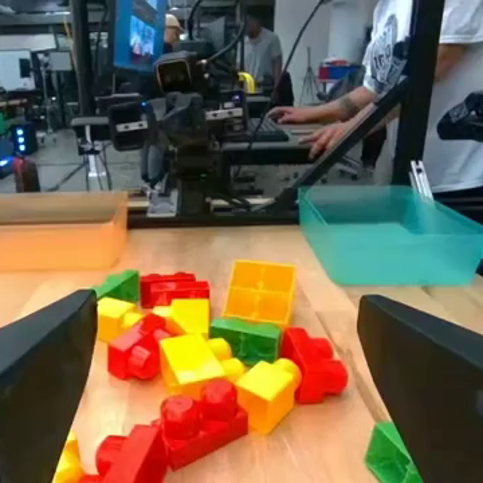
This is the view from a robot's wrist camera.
In the camera image, is it false that the green block located at x=252, y=340 isn't on the red two-stud block located at x=133, y=349's right?
1: no
2: yes
2
If a spotlight sweeping sideways lit the green block located at x=252, y=340 first and then the red two-stud block located at x=133, y=349, which way was it moving, right or left?
1: right
2: left
2
In the camera's view, which direction should the gripper travel to get farther from the yellow block located at x=270, y=383, left or right?
1: right
2: left
2
